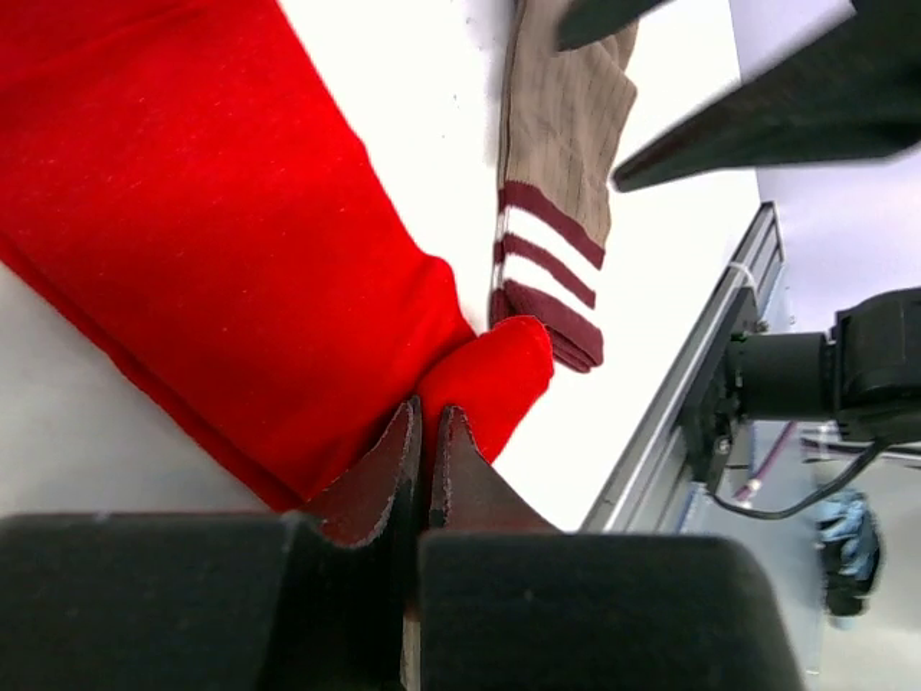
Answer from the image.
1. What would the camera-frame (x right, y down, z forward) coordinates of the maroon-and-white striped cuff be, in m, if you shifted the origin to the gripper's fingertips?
0.041, -0.053, 0.072
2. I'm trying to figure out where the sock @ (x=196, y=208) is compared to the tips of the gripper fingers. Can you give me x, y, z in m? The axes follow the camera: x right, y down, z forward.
-0.049, -0.047, -0.033
